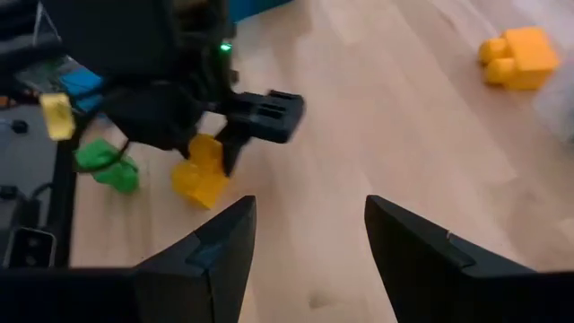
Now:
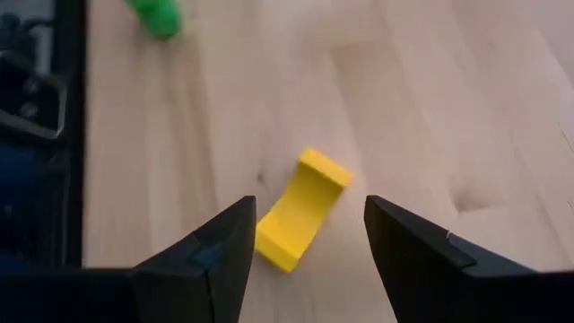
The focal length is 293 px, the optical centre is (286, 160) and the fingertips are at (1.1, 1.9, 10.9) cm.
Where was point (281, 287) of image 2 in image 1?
out of view
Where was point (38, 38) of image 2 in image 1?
[41, 200]
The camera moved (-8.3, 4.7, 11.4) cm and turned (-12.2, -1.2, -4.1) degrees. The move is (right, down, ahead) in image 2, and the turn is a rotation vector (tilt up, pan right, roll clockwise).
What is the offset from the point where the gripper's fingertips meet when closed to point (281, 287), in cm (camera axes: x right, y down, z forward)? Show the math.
Same point in image 1: out of view, so can't triangulate
Estimated depth ~ 16.8 cm
Right of the camera = (x - centre x) * depth / focal length = (281 - 286) * 16.8 / 293 = -0.3 cm
Down from the camera = (y - centre y) * depth / focal length = (287 - 160) * 16.8 / 293 = 7.3 cm
Offset = (right, down, depth) - fingertips = (-0.3, 7.3, 16.8) - (1.1, 1.9, 10.9) = (-1.4, 5.4, 5.9) cm
If I closed now, would that point be between the fingertips? no
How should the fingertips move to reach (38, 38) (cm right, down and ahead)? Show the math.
Same point in image 1: (41, 200)
Lens distortion: small
Without the rotation = (41, 200) rotated by (12.2, 1.2, 4.1) degrees = (51, 120)
Parallax in y = 120 - 38 = 82 px
Pixels from centre = 120 - 160 = -40 px
Depth = (focal length * move down - pixels from centre * move ahead) / parallax = (293 * 4.7 - (-40) * 11.4) / 82 = (1377.1 - (-456)) / 82 = 1833.1 / 82 = 22.4 cm
Right of the camera ~ -19.2 cm
Down from the camera ~ -9.5 cm
Offset = (right, down, depth) - fingertips = (-19.2, -9.5, 22.4) - (1.1, 1.9, 10.9) = (-20.3, -11.4, 11.5) cm
If I closed now, would that point be between the fingertips? no
